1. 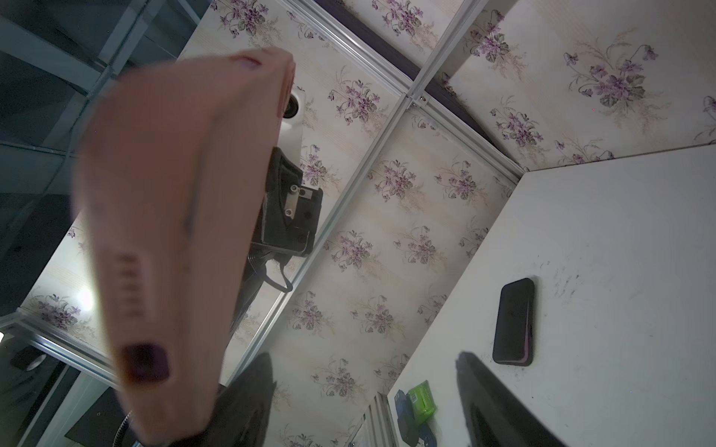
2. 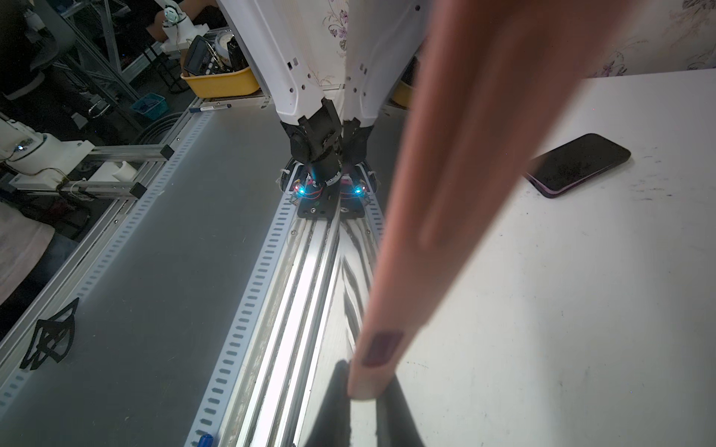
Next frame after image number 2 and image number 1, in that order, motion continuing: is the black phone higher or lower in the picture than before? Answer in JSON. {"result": "lower"}
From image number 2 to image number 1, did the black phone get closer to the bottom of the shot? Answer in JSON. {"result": "yes"}
